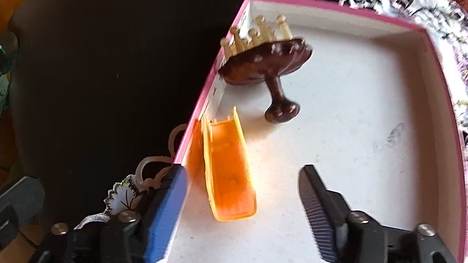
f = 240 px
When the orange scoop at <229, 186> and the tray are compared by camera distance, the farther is the tray.
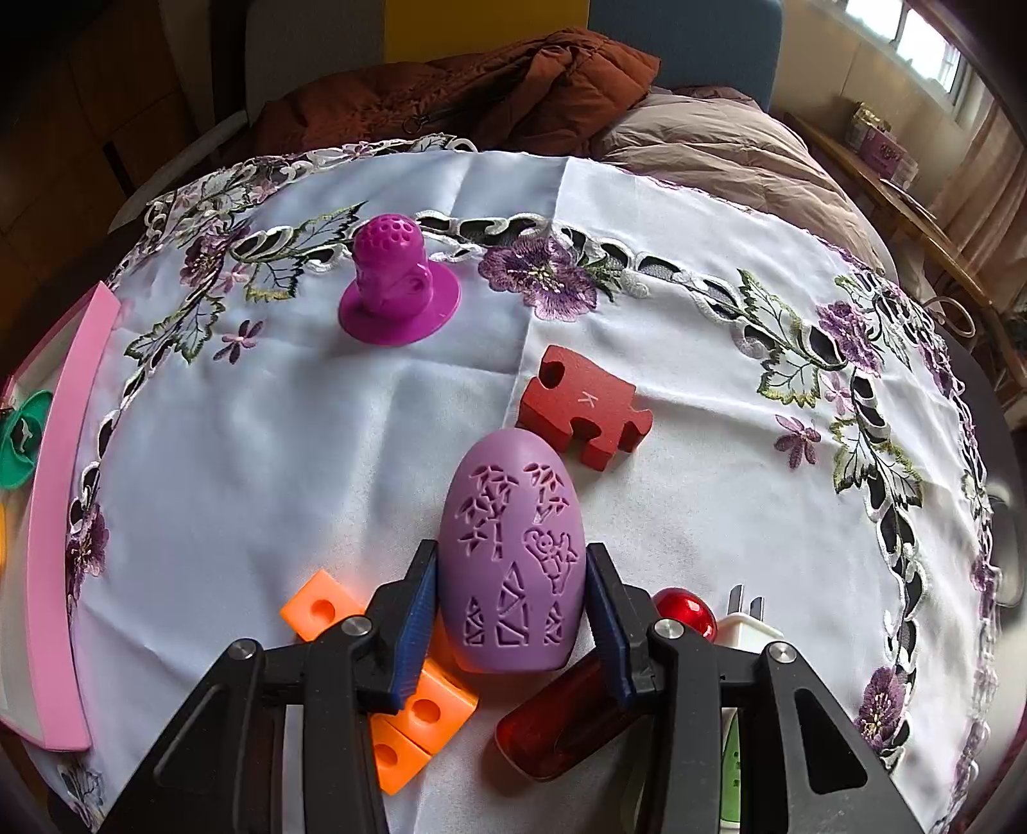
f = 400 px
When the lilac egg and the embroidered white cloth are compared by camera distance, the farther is the embroidered white cloth.
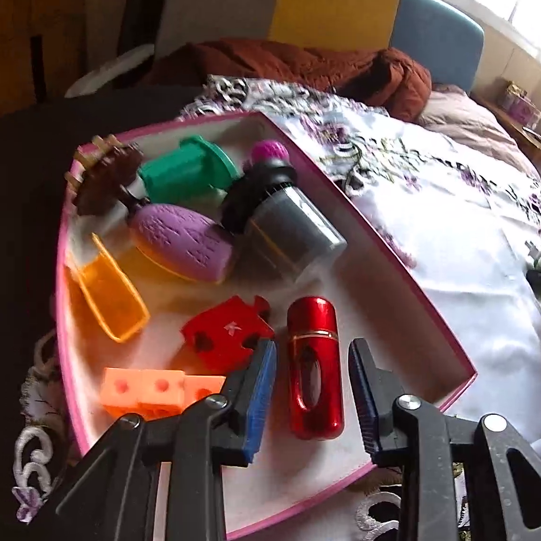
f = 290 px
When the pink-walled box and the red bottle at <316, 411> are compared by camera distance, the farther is the pink-walled box.
